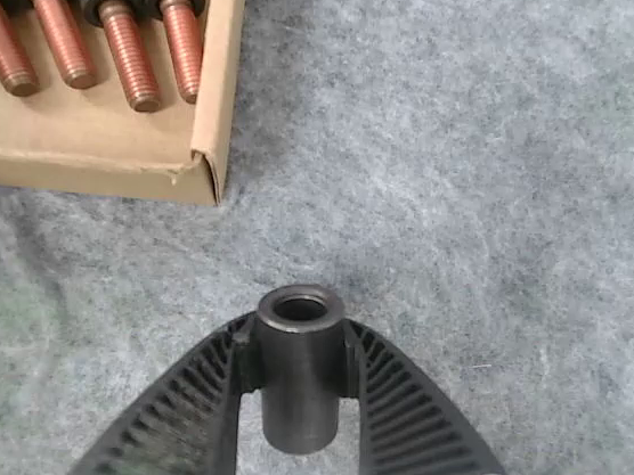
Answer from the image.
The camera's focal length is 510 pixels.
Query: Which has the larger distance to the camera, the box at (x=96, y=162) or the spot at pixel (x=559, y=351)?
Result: spot at pixel (x=559, y=351)
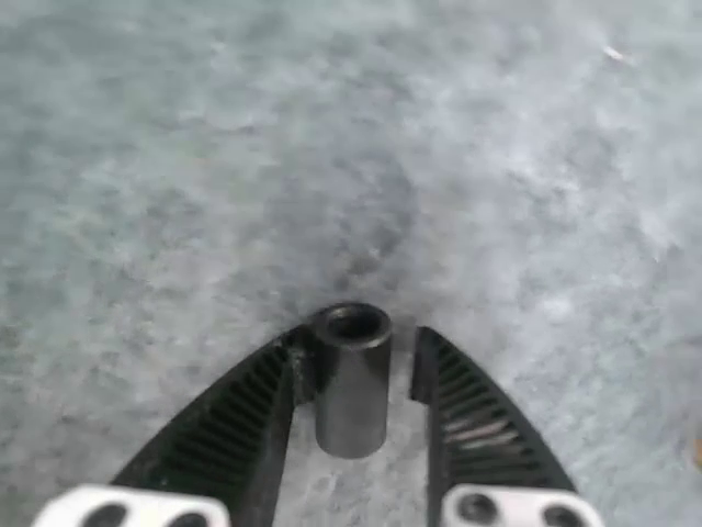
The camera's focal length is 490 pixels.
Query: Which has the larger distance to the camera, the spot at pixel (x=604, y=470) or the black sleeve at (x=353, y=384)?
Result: spot at pixel (x=604, y=470)
